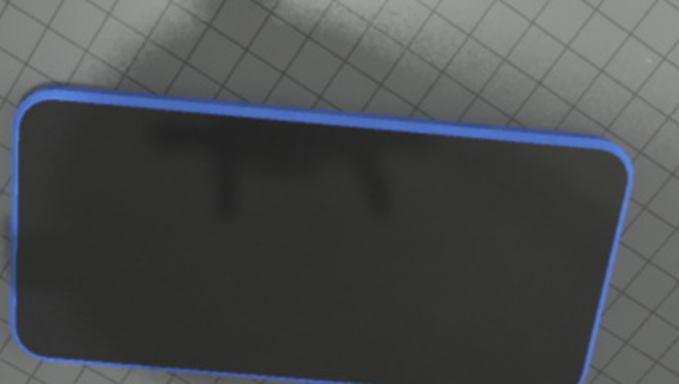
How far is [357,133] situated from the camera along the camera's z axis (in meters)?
0.215

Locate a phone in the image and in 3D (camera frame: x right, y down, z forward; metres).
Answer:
(309, 244), at (-0.008, 0.013, 0.224)

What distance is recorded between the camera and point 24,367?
0.237 m

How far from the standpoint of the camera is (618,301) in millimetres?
247

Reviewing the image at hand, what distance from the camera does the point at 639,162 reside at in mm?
234

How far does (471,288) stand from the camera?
23.2 cm
